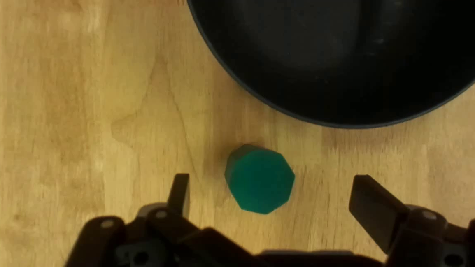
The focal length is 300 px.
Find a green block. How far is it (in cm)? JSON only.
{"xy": [259, 176], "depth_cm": 17.5}
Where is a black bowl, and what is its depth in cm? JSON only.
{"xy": [355, 64], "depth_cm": 20.5}
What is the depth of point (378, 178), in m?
0.219
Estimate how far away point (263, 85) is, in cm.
17.7
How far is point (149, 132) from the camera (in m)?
0.212
